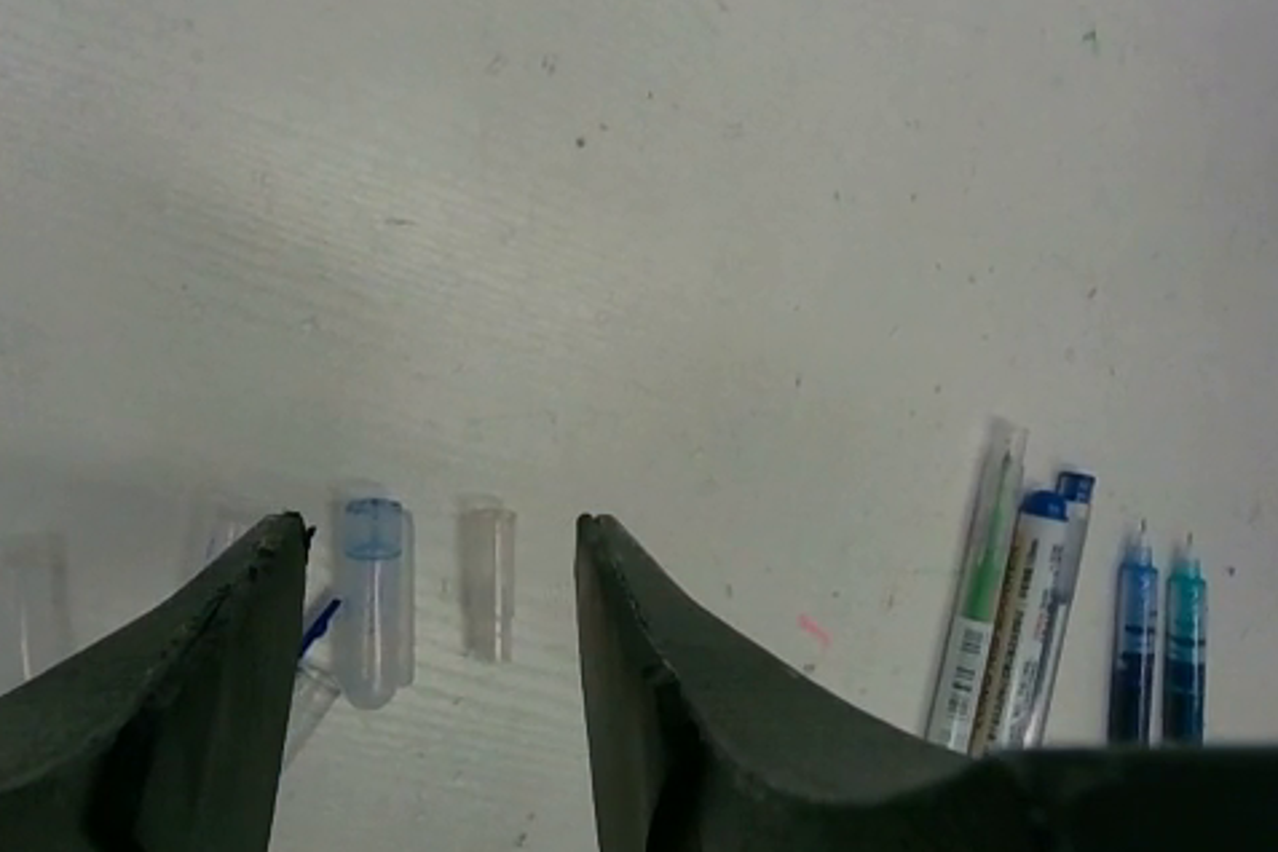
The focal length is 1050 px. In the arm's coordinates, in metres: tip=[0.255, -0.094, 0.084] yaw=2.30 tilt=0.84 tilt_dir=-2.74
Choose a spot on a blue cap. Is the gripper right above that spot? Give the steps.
Blue cap: pixel (1075, 486)
Where the gripper would land: (348, 458)
Offset right in the picture ≈ 0.201 m
Offset up in the picture ≈ -0.018 m
Picture right, in the arm's axes = (cos(yaw), sin(yaw)) = (cos(2.30), sin(2.30)) = (-0.666, 0.746)
Picture up, in the arm's axes = (-sin(yaw), cos(yaw)) = (-0.746, -0.666)
Move = offset right × picture right + offset up × picture up = 0.201 × (-0.666, 0.746) + (-0.018) × (-0.746, -0.666) = (-0.120, 0.162) m
Target = tip + move = (0.255, -0.094) + (-0.120, 0.162) = (0.135, 0.068) m
Length of the move = √((-0.120)² + 0.162²) = 0.202 m
Lined up (within 0.02 m)? 0.202 ≥ 0.02, so no
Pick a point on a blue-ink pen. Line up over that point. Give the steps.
Blue-ink pen: pixel (1182, 647)
Where the gripper would land: (348, 458)
Offset right in the picture ≈ 0.248 m
Offset up in the picture ≈ -0.069 m
Picture right, in the arm's axes = (cos(yaw), sin(yaw)) = (cos(2.30), sin(2.30)) = (-0.666, 0.746)
Picture up, in the arm's axes = (-sin(yaw), cos(yaw)) = (-0.746, -0.666)
Move = offset right × picture right + offset up × picture up = 0.248 × (-0.666, 0.746) + (-0.069) × (-0.746, -0.666) = (-0.114, 0.231) m
Target = tip + move = (0.255, -0.094) + (-0.114, 0.231) = (0.141, 0.137) m
Length of the move = √((-0.114)² + 0.231²) = 0.258 m
Lined up already (within 0.02 m)? 0.258 ≥ 0.02, so no
